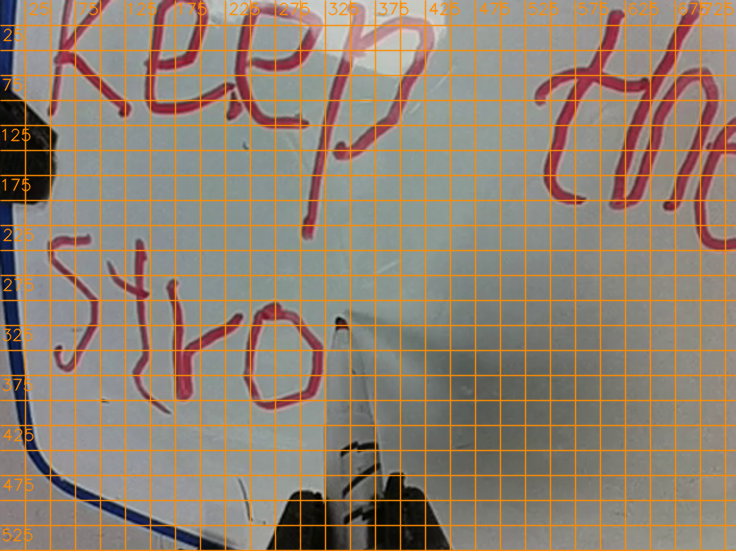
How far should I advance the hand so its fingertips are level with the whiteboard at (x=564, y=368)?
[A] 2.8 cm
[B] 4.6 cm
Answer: [B]
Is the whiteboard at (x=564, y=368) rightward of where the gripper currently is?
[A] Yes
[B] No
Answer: [A]
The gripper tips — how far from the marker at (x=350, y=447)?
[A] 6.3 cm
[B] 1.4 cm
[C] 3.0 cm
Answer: [B]
